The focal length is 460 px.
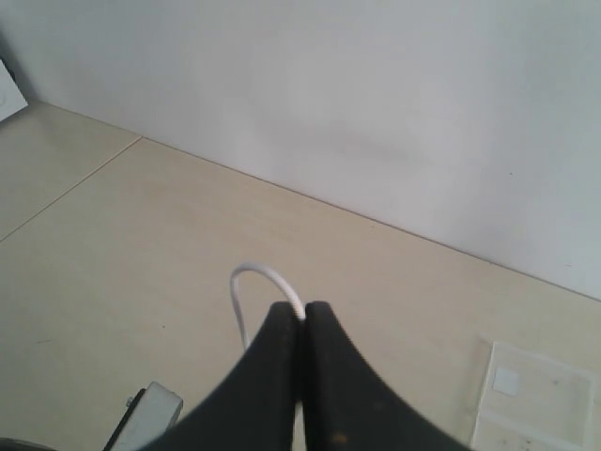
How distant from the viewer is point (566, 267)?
0.607 metres

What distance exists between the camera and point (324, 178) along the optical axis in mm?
776

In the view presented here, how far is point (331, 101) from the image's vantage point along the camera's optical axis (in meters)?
0.650

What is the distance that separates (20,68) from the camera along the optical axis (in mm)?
1207

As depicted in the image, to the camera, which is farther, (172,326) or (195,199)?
(195,199)

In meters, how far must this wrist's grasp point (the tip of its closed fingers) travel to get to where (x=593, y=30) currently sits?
0.432

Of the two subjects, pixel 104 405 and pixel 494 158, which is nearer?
pixel 494 158

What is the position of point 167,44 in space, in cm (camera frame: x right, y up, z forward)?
(-22.0, 27.3, 78.1)

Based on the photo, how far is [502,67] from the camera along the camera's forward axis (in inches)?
18.86

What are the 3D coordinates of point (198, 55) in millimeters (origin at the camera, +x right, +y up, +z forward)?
(-163, 245, 752)

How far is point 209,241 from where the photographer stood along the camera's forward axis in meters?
0.792

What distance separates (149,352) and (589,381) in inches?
21.90

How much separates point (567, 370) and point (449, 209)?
24.2 centimetres

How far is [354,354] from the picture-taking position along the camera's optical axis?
0.090 metres

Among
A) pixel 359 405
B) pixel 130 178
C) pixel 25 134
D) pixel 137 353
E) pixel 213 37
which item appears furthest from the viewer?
pixel 25 134

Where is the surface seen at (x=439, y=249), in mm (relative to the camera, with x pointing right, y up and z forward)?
(213, -64, 708)

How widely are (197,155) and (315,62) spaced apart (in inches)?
17.14

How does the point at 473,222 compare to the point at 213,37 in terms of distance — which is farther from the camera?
the point at 213,37

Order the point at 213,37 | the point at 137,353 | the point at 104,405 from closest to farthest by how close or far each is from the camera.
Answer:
the point at 104,405 → the point at 137,353 → the point at 213,37

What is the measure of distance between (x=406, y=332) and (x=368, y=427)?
1.913 ft

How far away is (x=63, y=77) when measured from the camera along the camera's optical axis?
3.598 ft

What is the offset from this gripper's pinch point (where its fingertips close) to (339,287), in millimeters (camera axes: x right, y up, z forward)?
(60, -86, 566)

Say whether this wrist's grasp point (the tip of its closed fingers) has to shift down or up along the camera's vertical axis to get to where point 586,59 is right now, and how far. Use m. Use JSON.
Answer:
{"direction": "up", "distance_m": 0.168}

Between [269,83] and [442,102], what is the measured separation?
0.270 m

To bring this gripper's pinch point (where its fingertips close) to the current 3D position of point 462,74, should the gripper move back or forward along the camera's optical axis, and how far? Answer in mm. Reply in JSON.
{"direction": "forward", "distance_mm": 390}

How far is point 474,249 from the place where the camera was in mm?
683

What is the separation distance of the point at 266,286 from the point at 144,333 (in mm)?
188
